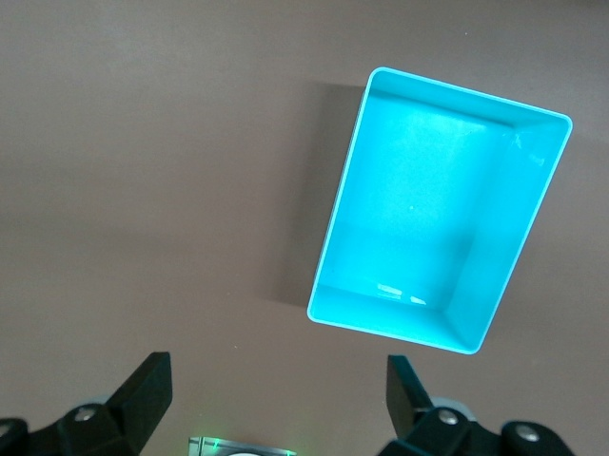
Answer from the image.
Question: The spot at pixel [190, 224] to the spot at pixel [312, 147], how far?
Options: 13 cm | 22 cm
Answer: 22 cm

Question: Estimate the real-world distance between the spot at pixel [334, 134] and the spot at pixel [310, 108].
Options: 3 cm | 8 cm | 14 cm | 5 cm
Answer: 5 cm

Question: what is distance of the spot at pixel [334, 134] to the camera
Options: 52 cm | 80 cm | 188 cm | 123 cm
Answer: 52 cm

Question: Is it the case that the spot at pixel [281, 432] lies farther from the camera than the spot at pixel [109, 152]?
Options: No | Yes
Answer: Yes

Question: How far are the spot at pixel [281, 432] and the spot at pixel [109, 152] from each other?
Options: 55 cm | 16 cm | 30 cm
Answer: 55 cm

